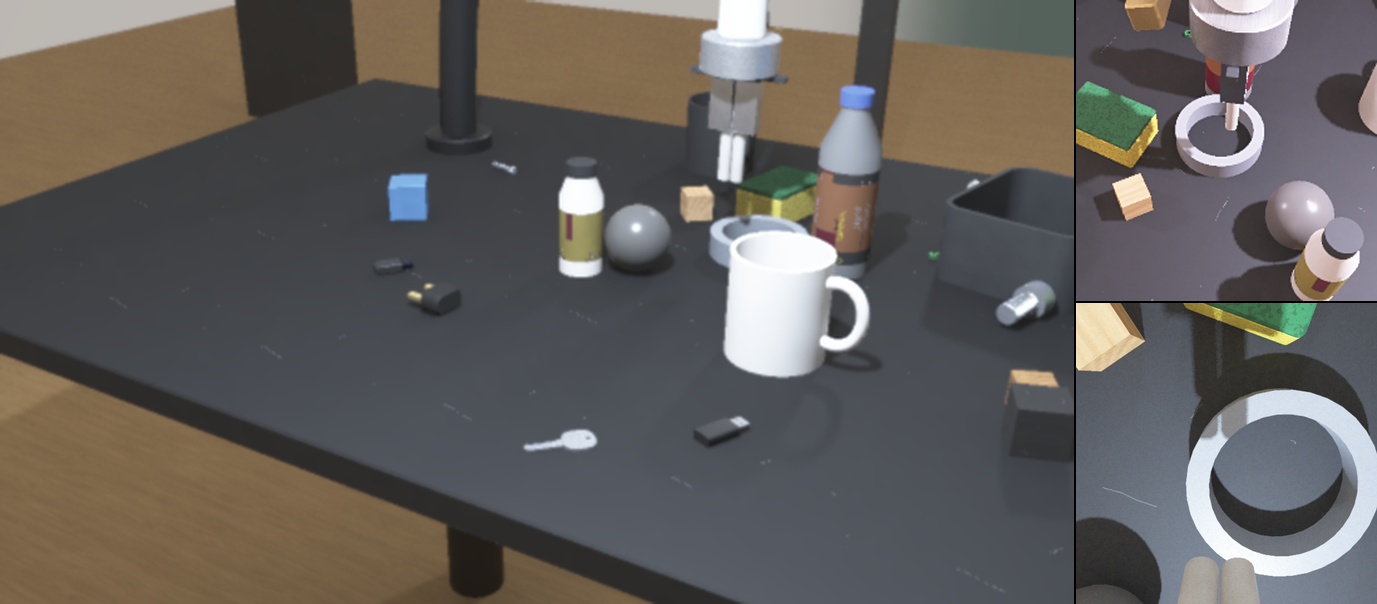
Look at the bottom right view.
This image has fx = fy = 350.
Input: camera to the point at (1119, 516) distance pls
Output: 20.8 cm
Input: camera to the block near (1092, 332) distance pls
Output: 15.8 cm
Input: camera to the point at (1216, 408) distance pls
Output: 19.4 cm
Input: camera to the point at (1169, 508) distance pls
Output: 20.7 cm
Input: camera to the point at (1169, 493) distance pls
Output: 20.5 cm
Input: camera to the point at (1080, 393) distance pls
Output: 19.3 cm
